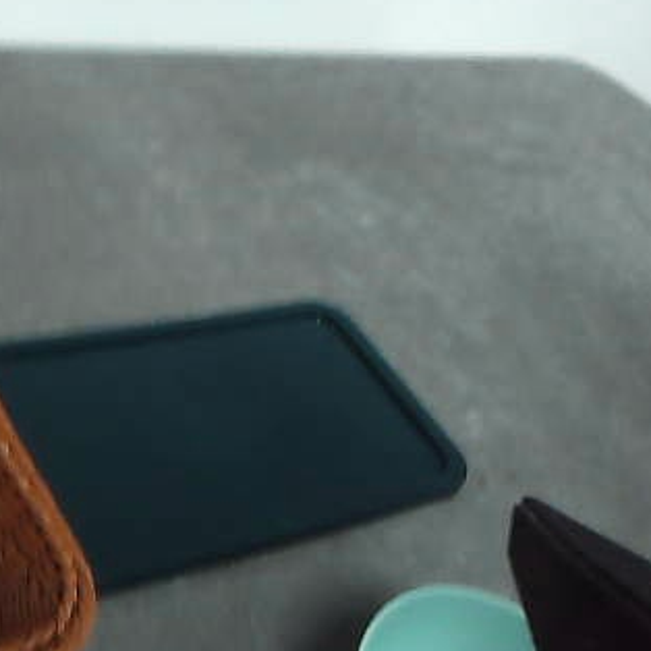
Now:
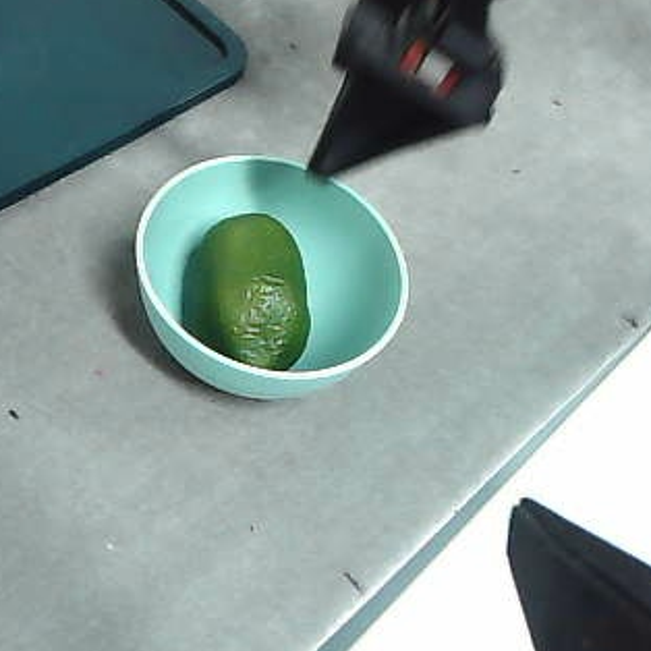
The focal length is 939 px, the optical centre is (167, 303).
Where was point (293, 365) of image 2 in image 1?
out of view
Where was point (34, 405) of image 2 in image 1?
out of view
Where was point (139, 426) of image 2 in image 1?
out of view
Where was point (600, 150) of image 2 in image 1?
out of view
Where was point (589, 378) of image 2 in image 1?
out of view
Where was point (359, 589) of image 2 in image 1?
out of view
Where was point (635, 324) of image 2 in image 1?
out of view
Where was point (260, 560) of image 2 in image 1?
out of view
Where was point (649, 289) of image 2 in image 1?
out of view
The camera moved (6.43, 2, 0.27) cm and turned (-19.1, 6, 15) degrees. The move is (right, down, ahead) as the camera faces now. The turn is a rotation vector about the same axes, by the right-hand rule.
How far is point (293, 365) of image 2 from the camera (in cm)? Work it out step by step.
Same point in image 1: out of view, so can't triangulate
Estimated depth ≈ 41.8 cm
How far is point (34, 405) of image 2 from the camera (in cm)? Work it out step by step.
Same point in image 1: out of view, so can't triangulate
Estimated depth ≈ 41.4 cm
